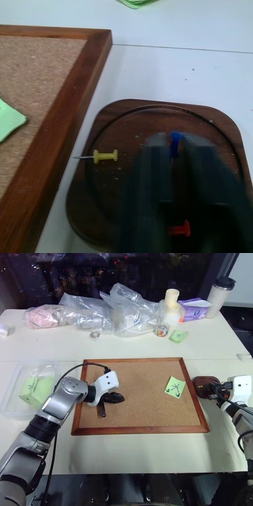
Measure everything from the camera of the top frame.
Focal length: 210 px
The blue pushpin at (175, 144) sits 10.6 centimeters from the camera.
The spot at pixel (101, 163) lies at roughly 11.7 centimeters from the camera.
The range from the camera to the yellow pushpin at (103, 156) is 11.8 centimeters.
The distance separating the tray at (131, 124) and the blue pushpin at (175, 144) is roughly 3.7 centimeters.
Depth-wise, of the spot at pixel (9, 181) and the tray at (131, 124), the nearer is the spot at pixel (9, 181).
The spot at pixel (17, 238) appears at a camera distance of 9.0 centimeters.
